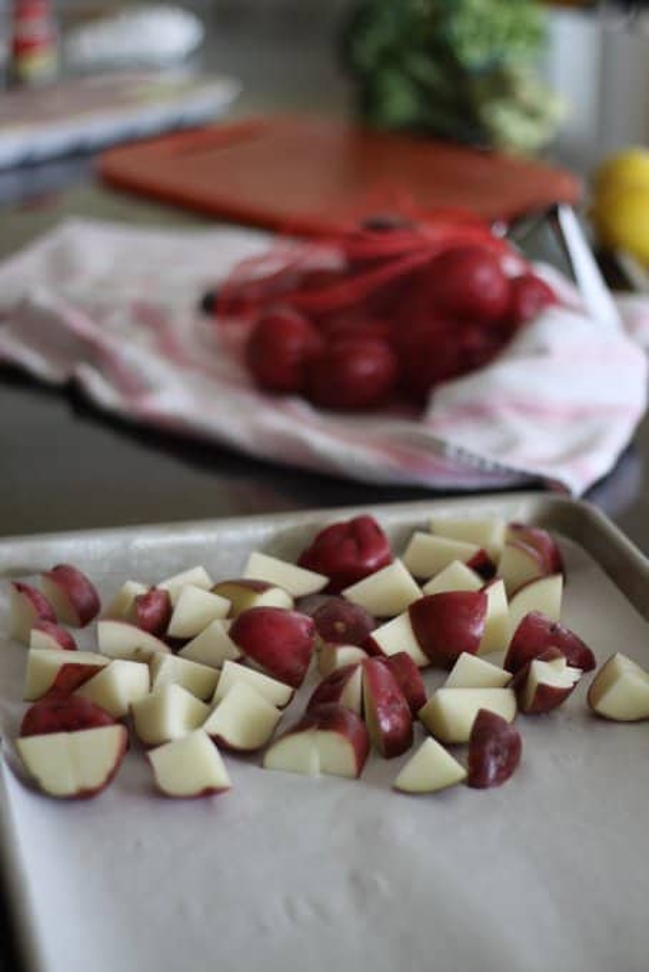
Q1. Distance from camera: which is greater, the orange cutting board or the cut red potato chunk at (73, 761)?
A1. orange cutting board

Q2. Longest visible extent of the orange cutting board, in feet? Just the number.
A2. 1.3

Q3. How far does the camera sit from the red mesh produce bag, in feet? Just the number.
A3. 4.5

